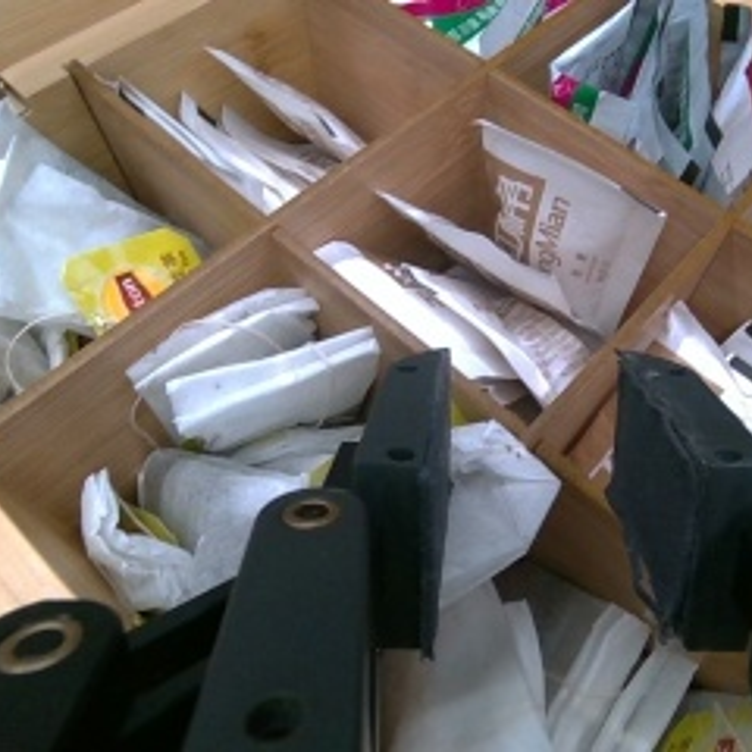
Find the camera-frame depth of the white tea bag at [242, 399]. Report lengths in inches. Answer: 5.0 inches
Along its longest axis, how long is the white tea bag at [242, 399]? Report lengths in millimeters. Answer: 38 millimeters
